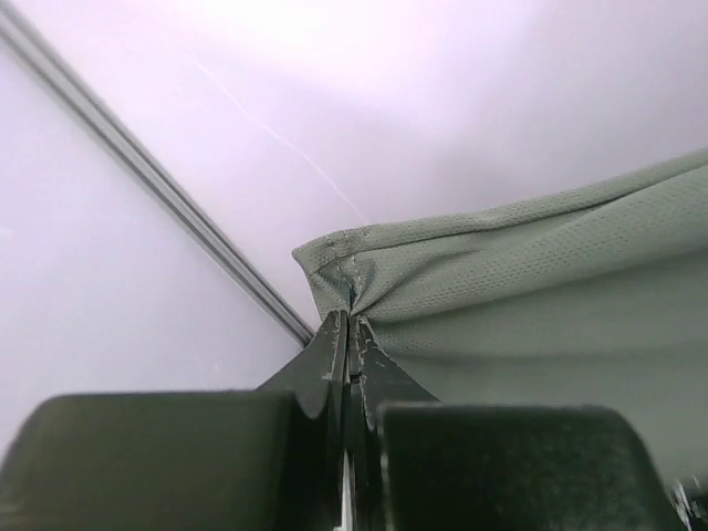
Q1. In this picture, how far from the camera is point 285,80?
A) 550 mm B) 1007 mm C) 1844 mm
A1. A) 550 mm

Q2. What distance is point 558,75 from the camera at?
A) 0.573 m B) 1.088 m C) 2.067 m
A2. A) 0.573 m

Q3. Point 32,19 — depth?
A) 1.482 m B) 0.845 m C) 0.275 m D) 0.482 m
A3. D) 0.482 m

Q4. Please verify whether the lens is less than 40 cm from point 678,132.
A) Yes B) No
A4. B) No

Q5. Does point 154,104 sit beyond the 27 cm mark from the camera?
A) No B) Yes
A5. B) Yes

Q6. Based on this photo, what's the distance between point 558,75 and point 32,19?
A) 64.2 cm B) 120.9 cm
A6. A) 64.2 cm

